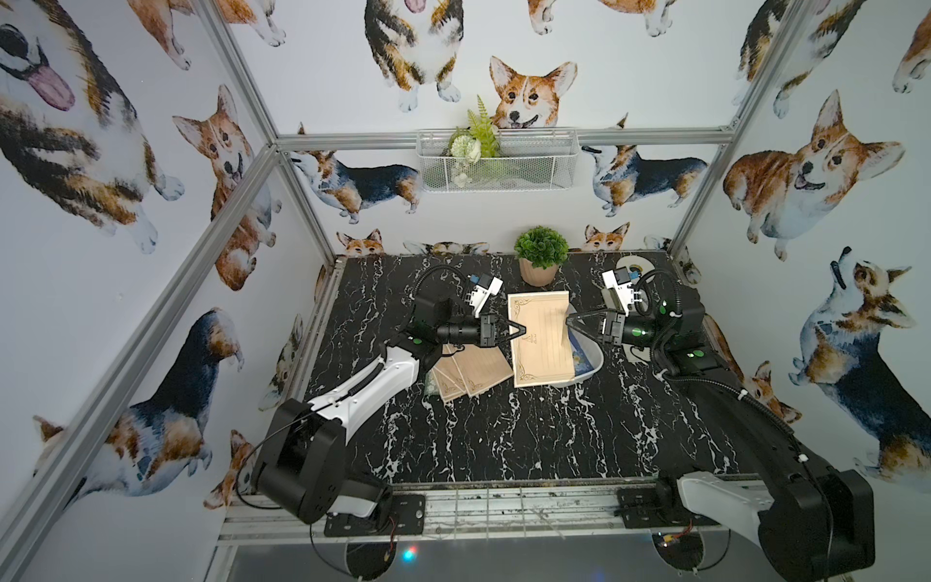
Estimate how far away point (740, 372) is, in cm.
97.5
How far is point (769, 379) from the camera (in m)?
0.879
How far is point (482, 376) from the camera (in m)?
0.936
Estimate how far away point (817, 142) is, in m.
0.744
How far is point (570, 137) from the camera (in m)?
0.936
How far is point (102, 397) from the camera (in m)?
0.491
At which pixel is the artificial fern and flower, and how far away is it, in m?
(467, 147), 0.837 m
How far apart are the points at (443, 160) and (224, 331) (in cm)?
59.8
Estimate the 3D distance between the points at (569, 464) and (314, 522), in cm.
55.8
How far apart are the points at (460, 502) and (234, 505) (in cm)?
48.3
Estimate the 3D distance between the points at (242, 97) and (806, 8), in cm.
121.8
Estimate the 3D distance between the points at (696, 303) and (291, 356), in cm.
101.5
